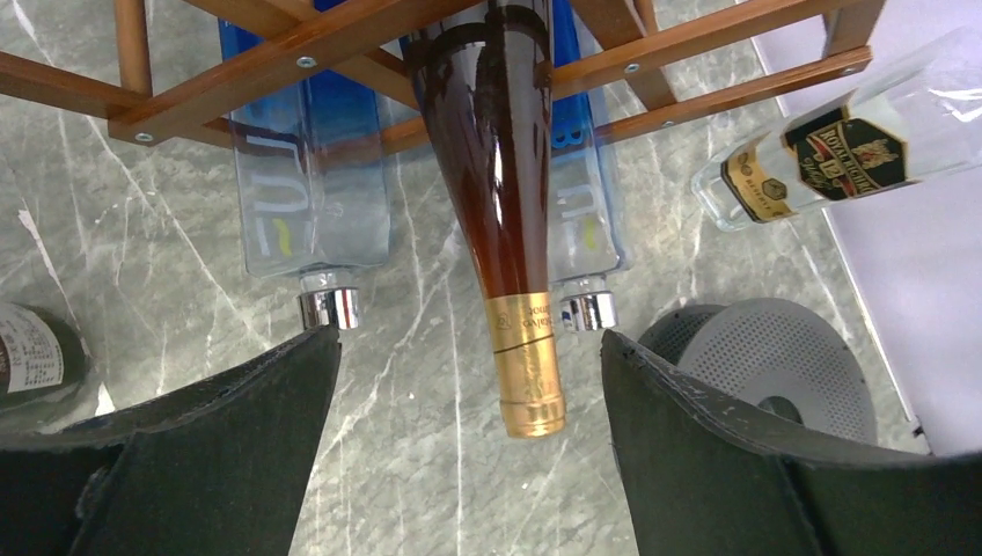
If only the right half of the picture were kept, would the part of the rack near (x=332, y=39) be cropped out?
Yes

Suppose the image is mirrored so that its top and bottom trade places. Is the blue bottle near (x=305, y=132) then on the right or left side?
Left

